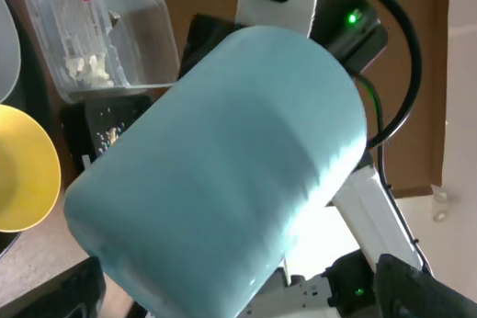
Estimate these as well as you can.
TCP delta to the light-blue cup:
1.3 cm left, 2.3 cm up and 0.6 cm forward
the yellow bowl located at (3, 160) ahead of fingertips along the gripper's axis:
21.4 cm
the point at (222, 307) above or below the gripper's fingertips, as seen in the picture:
below
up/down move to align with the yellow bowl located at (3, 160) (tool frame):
6.1 cm down
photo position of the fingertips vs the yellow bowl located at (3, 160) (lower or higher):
lower
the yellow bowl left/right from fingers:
25.4 cm left
